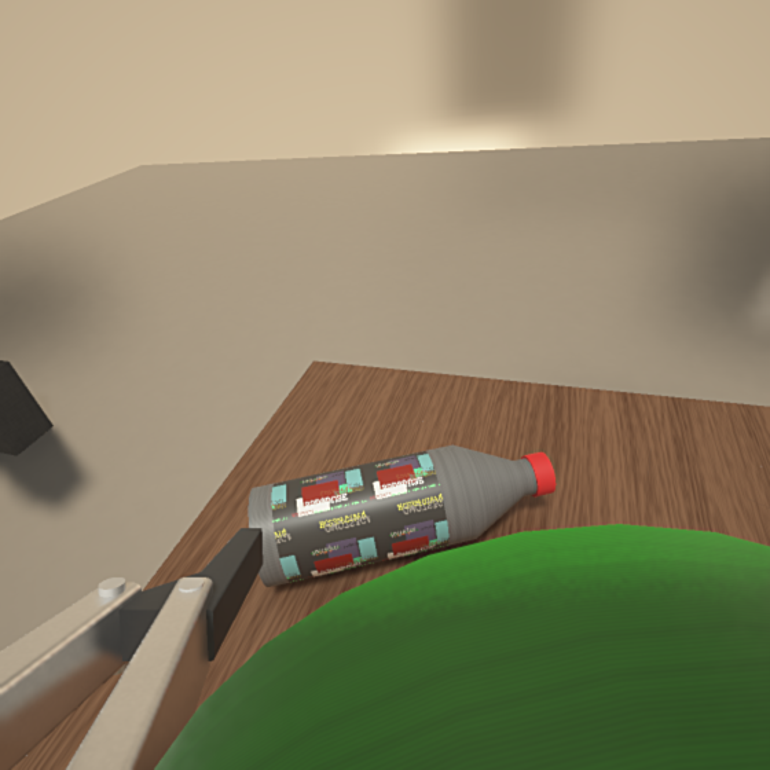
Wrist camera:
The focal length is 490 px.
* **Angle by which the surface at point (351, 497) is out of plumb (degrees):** 72 deg
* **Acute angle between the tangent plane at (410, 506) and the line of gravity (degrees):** 47 deg
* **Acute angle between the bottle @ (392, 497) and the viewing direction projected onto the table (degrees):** 84 deg
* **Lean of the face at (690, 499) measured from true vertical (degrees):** 90 deg
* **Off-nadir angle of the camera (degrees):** 53 deg
